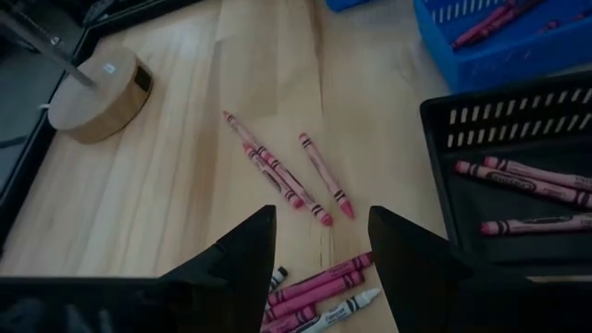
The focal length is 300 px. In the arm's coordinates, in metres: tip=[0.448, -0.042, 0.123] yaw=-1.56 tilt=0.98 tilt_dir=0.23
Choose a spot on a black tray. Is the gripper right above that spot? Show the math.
Black tray: at (548, 102)
Where the gripper would land: (366, 289)
Error right in the image ≈ 0.132 m
Error up in the image ≈ 0.096 m
Image right, in the arm's axes = (cos(yaw), sin(yaw)) = (cos(-1.56), sin(-1.56)) = (0.011, -1.000)
Image up, in the arm's axes = (-sin(yaw), cos(yaw)) = (1.000, 0.011)
Move = error right × image right + error up × image up = 0.132 × (0.011, -1.000) + 0.096 × (1.000, 0.011) = (0.097, -0.131) m
Target = tip + move = (0.448, -0.042) + (0.097, -0.131) = (0.545, -0.173) m
Length of the move = √(0.097² + (-0.131)²) = 0.163 m
Lined up (within 0.02 m)? 0.163 ≥ 0.02, so no
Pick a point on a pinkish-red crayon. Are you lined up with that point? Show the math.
Pinkish-red crayon: at (352, 278)
Where the gripper would land: (366, 289)
Error right in the image ≈ -0.008 m
Error up in the image ≈ 0.008 m
Image right, in the arm's axes = (cos(yaw), sin(yaw)) = (cos(-1.56), sin(-1.56)) = (0.011, -1.000)
Image up, in the arm's axes = (-sin(yaw), cos(yaw)) = (1.000, 0.011)
Move = error right × image right + error up × image up = -0.008 × (0.011, -1.000) + 0.008 × (1.000, 0.011) = (0.008, 0.008) m
Target = tip + move = (0.448, -0.042) + (0.008, 0.008) = (0.456, -0.034) m
Length of the move = √(0.008² + 0.008²) = 0.011 m
Lined up (within 0.02 m)? 0.011 < 0.02, so yes
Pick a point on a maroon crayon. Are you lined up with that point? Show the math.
Maroon crayon: at (578, 222)
Where the gripper would land: (366, 289)
Error right in the image ≈ 0.131 m
Error up in the image ≈ 0.029 m
Image right, in the arm's axes = (cos(yaw), sin(yaw)) = (cos(-1.56), sin(-1.56)) = (0.011, -1.000)
Image up, in the arm's axes = (-sin(yaw), cos(yaw)) = (1.000, 0.011)
Move = error right × image right + error up × image up = 0.131 × (0.011, -1.000) + 0.029 × (1.000, 0.011) = (0.030, -0.131) m
Target = tip + move = (0.448, -0.042) + (0.030, -0.131) = (0.478, -0.173) m
Length of the move = √(0.030² + (-0.131)²) = 0.134 m
Lined up (within 0.02 m)? 0.134 ≥ 0.02, so no
